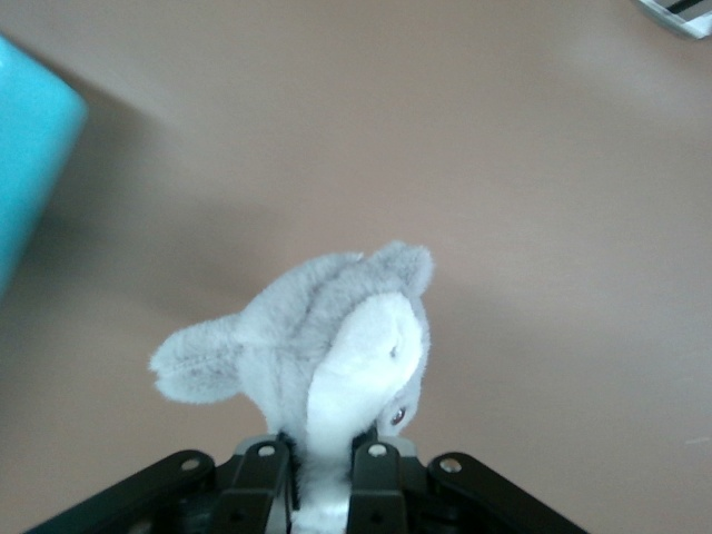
In three-dimensional space, how far apart are the spot at (x=659, y=448) and the blue container at pixel (x=28, y=146)? I need it in cm.
They're about 58.2 centimeters apart.

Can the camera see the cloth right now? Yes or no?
no

Locate the plush toy with one point.
(x=324, y=335)

The spot at (x=306, y=120) is how far from the camera? I need it in cm.
It's 32.3 centimeters away.

Taking depth into account, what's the distance between the spot at (x=689, y=451) and the spot at (x=567, y=377)? I need it in cm.
15.4 centimeters or so.

